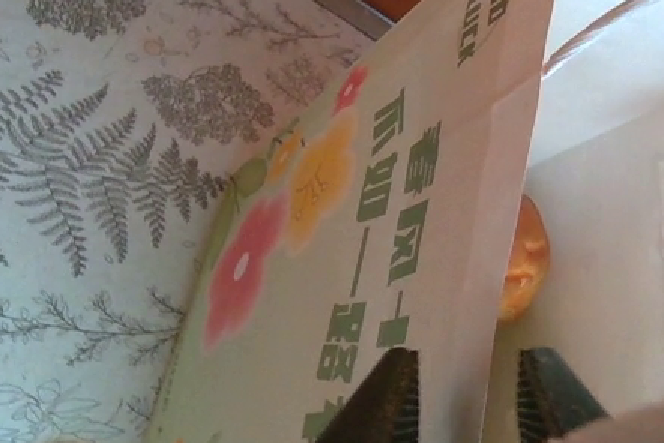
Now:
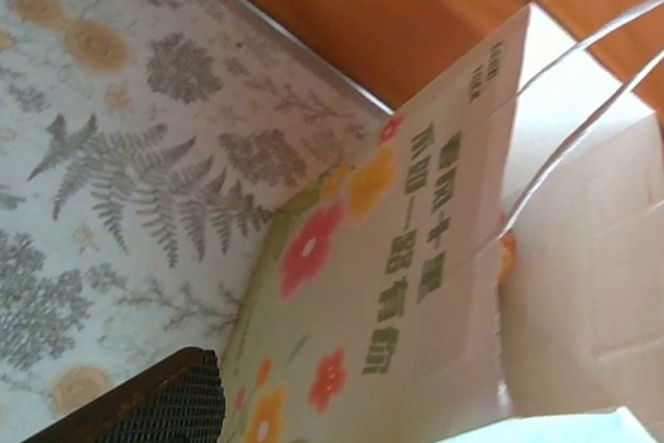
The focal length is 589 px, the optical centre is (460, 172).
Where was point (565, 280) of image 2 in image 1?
[624, 331]
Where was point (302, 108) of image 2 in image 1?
[266, 31]
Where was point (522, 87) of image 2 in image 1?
[550, 56]
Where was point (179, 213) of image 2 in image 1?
[86, 198]
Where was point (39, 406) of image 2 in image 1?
out of view
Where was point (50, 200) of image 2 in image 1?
out of view
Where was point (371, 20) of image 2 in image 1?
out of view
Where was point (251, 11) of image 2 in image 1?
out of view
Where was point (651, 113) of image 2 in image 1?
out of view
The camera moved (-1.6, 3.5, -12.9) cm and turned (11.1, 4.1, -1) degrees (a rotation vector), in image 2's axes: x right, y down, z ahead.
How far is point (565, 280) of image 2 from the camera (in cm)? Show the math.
Match in image 1: (624, 331)
Lens distortion: small
Without the rotation = (624, 331) rotated by (-11.1, -4.1, 1) degrees = (586, 460)
Disparity in y = 460 - 280 = 180 px
Pixels from centre = 460 - 172 = 288 px
Depth = (focal length · move down - pixels from centre · move ahead) / disparity = (589 · 3.5 - 288 · (-12.9)) / 180 = (2061.5 - (-3715.2)) / 180 = 5776.7 / 180 = 32.1 cm
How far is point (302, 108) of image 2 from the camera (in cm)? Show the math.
Match in image 1: (266, 31)
Lens distortion: small
Without the rotation = (266, 31) rotated by (-11.1, -4.1, 1) degrees = (226, 142)
Disparity in x = 226 - 302 = -76 px
Pixels from centre = 226 - 460 = -234 px
Depth = (focal length · move right - pixels from centre · move ahead) / disparity = (589 · (-1.6) - (-234) · (-12.9)) / (-76) = (-942.4 - 3018.6) / (-76) = -3961 / (-76) = 52.1 cm
